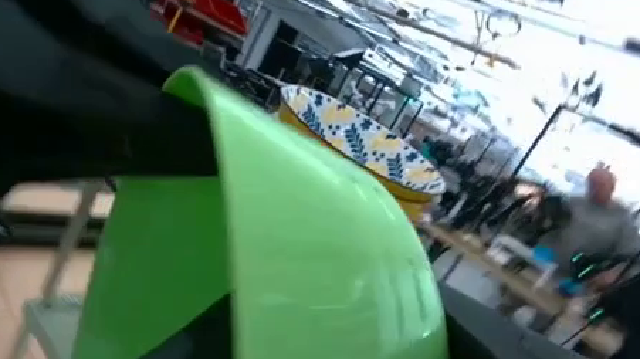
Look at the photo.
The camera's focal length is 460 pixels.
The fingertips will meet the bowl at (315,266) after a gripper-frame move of 6 mm to the left, 22 mm up and 32 mm back.
